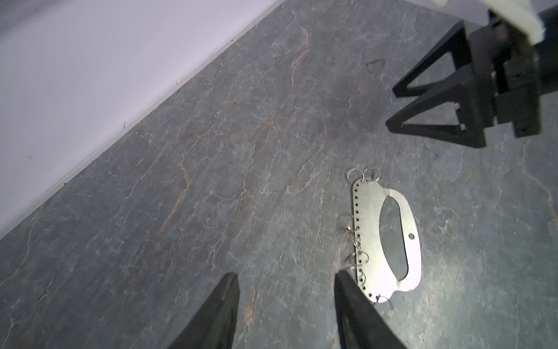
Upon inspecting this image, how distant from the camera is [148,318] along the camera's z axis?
0.252 m

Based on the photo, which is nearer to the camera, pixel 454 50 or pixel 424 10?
pixel 454 50

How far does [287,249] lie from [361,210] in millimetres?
117

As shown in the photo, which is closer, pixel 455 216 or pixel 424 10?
pixel 455 216

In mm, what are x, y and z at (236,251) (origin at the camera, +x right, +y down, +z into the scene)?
(-59, 99, 274)

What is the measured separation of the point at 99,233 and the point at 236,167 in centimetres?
22.0

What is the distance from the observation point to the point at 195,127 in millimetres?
365

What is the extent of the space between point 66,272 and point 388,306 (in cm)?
43.1

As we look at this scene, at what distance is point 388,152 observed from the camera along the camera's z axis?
1.030ft

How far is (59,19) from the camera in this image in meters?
0.271

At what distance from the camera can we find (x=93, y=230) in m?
0.304

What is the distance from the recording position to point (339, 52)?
1.356ft

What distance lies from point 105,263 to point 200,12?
1.477ft

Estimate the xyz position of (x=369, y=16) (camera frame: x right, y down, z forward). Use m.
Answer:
(0.212, -0.345, 0.454)

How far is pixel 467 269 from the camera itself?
0.242 metres

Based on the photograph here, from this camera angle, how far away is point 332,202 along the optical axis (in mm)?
290

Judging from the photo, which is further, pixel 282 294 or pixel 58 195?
pixel 58 195

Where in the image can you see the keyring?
(357,183)
